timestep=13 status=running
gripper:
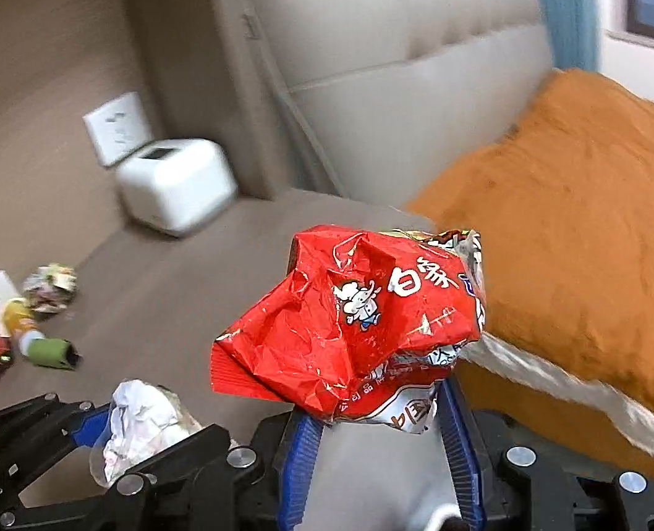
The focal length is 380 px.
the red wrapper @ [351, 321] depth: 0.104 meters
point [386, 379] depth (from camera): 0.099 meters
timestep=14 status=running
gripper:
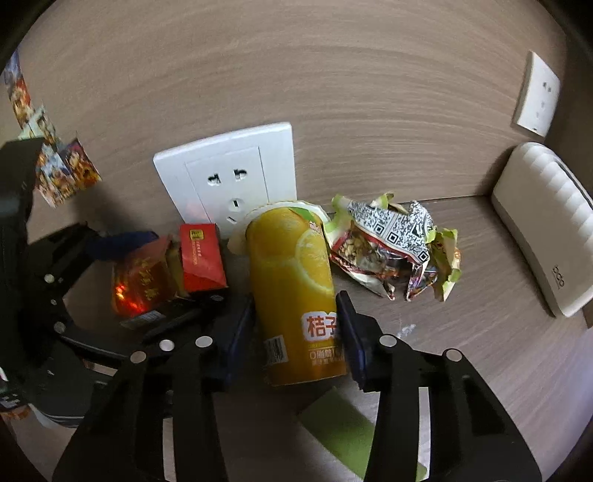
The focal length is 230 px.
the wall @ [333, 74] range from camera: 0.097 meters
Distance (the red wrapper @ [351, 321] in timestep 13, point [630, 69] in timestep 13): 2.335 meters
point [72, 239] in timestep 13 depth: 0.473 meters
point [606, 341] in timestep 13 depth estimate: 0.492 meters
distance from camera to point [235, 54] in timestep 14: 0.081 meters
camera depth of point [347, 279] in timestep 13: 0.110 meters
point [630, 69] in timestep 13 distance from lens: 1.370 meters
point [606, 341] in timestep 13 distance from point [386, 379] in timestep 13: 0.597 meters
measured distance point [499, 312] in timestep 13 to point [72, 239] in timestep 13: 0.706 meters
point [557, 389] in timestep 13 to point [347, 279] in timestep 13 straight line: 0.652 meters
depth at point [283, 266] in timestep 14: 0.107 meters
